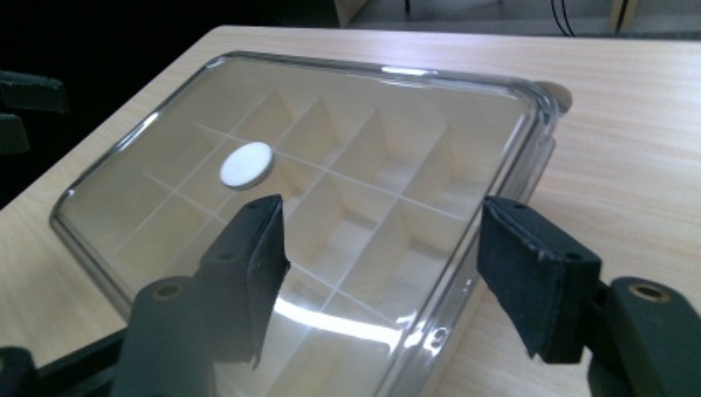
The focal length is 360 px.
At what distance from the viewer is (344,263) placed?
246 mm

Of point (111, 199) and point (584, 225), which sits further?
point (111, 199)

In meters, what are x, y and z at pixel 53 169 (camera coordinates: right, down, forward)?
(-0.408, -0.039, 0.491)

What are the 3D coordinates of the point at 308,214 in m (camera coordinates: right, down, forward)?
(-0.027, 0.011, 0.238)

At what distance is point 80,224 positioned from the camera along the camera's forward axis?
0.847 ft

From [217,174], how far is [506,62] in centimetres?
27.1

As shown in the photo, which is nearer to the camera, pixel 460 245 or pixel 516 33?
pixel 460 245

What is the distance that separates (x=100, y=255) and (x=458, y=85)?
0.756 feet

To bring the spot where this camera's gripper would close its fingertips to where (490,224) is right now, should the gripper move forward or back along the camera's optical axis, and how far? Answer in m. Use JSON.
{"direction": "back", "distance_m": 0.021}

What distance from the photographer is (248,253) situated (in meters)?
0.072

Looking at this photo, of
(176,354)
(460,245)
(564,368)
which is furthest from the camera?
(564,368)

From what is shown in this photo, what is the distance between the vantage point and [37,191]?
46.9 centimetres

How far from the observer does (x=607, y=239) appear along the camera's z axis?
204 mm

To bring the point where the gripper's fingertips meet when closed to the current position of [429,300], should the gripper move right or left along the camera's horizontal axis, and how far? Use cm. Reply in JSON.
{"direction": "right", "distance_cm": 2.1}

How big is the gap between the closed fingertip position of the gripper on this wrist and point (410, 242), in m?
0.131

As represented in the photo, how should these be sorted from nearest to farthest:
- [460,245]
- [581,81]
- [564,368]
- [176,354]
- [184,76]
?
1. [176,354]
2. [460,245]
3. [564,368]
4. [581,81]
5. [184,76]

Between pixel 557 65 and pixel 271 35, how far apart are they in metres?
0.380

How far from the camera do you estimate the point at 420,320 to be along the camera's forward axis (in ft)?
0.427

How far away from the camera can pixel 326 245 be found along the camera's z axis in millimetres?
259

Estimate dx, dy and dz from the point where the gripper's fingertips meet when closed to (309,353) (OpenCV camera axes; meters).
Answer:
(-0.029, 0.073, 0.072)

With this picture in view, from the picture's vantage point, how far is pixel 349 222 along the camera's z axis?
26.4cm

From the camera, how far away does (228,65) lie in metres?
0.333

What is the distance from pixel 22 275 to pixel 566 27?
154.8cm

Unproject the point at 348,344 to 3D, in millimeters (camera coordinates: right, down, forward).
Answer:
(-1, 86, 210)

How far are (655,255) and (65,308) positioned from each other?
44.0 centimetres

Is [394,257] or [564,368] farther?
[394,257]

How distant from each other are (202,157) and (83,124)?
0.704 metres
